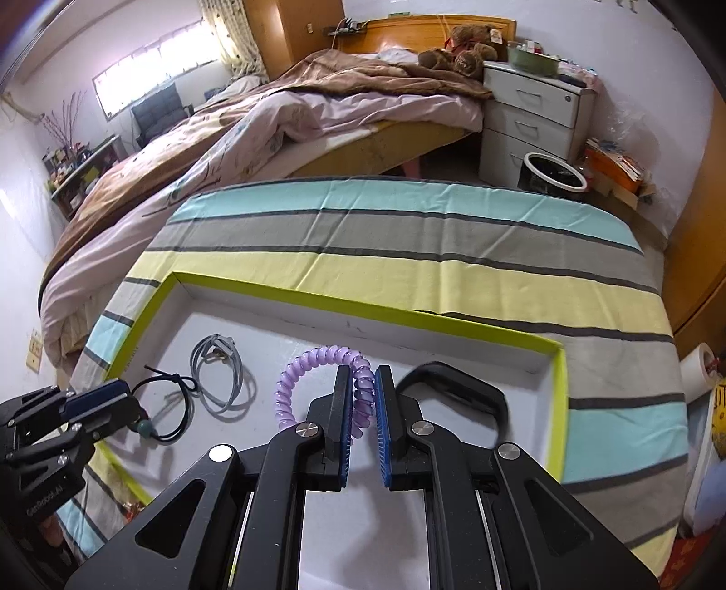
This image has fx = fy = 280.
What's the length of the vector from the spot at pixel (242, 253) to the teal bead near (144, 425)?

0.17 m

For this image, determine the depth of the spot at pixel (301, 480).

0.06 m

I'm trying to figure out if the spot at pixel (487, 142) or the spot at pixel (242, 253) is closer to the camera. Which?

the spot at pixel (242, 253)

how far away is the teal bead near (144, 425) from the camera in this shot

0.14 m

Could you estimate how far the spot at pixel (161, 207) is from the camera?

0.46 m

